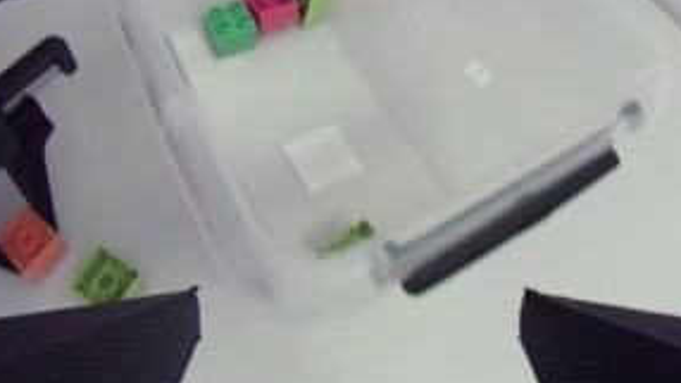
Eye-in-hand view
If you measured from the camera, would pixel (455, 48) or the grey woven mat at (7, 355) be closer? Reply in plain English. I can't spot any grey woven mat.
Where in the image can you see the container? (582, 27)
